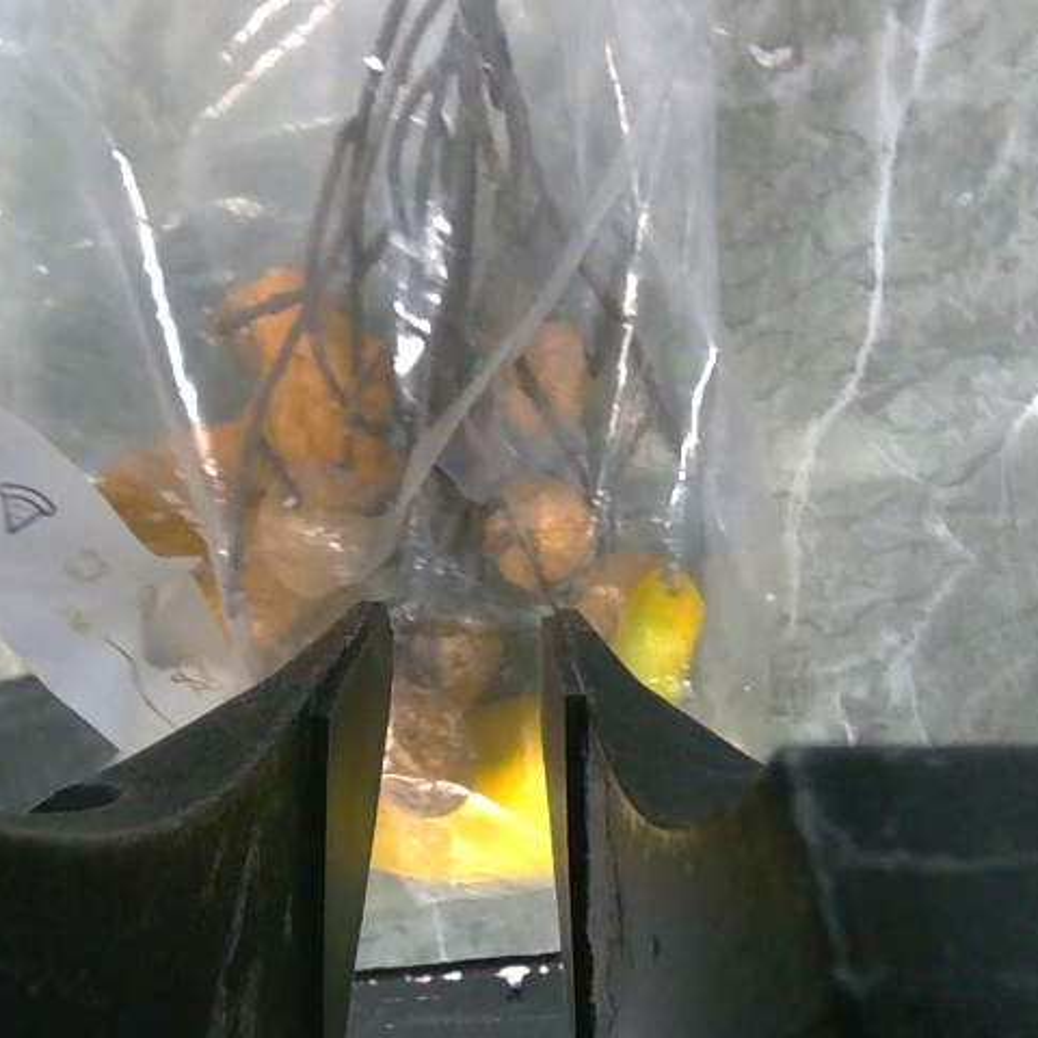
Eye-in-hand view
Question: In this picture, how far from the camera is the brown ball @ (541,524)?
Answer: The camera is 171mm from the brown ball @ (541,524).

Question: teleop here, will the brown ball @ (541,524) fit between the pads at 9.4mm open?
Answer: Nope

